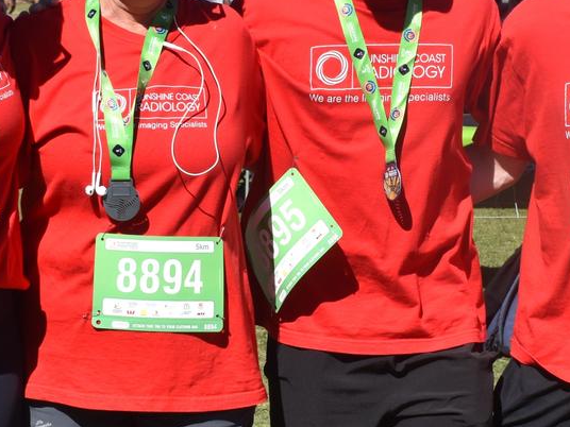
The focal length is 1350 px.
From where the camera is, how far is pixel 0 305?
2.78 meters

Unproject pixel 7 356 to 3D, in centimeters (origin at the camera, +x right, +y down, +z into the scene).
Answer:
(-56, 29, 281)

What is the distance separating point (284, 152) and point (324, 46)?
26 centimetres

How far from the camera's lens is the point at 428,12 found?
3.06m

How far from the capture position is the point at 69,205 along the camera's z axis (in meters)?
2.81

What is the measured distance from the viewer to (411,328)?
2.98 meters

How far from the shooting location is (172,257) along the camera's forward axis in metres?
2.77

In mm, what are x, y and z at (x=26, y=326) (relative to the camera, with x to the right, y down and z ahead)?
(-539, 236, 2900)

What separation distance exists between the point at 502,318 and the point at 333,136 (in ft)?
2.36

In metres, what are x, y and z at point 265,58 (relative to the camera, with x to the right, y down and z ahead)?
(-0.04, -0.35, 3.05)

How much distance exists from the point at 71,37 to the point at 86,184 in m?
0.32

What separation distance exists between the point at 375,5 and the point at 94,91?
2.23 feet

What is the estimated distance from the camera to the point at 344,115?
2989mm

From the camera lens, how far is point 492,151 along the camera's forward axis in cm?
326

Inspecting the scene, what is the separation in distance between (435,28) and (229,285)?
76 centimetres

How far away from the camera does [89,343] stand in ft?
9.23

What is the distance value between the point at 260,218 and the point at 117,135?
1.60 ft

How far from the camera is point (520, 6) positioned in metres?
3.15
